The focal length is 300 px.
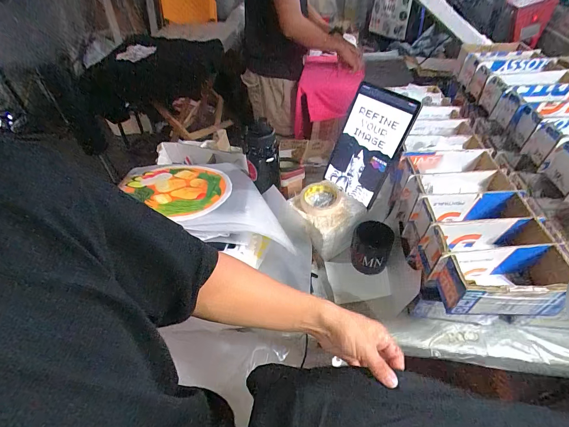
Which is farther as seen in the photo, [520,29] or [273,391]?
[520,29]

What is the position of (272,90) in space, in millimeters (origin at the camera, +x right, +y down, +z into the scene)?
(-52, -547, 1332)

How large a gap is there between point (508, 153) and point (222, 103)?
6.928 feet

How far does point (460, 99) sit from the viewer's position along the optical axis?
31.27 inches

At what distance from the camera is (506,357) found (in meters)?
0.55

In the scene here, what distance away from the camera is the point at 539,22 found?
110.4 cm

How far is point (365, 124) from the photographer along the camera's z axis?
686mm

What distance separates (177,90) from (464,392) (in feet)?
8.41

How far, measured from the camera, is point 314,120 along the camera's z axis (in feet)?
4.48

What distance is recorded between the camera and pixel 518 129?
0.61m

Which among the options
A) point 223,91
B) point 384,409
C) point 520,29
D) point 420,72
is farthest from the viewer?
point 223,91

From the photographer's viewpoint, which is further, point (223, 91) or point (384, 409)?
point (223, 91)

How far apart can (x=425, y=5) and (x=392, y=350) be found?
72.88 inches

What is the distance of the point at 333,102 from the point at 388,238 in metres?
0.86

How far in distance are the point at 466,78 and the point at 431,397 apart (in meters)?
0.75

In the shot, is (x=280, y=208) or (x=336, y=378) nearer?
(x=336, y=378)

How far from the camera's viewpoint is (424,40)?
6.490ft

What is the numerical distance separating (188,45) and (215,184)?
6.688 ft

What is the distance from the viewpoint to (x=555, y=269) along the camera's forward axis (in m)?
0.45

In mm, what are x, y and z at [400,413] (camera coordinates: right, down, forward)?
(147, 253, 379)

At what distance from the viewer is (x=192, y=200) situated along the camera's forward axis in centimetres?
60.5

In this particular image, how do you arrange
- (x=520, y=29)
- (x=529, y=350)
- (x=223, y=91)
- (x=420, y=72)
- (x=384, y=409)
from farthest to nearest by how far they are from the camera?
(x=223, y=91) > (x=420, y=72) > (x=520, y=29) > (x=529, y=350) > (x=384, y=409)

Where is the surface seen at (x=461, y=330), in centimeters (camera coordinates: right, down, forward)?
(34.6, 22.9, 58.6)
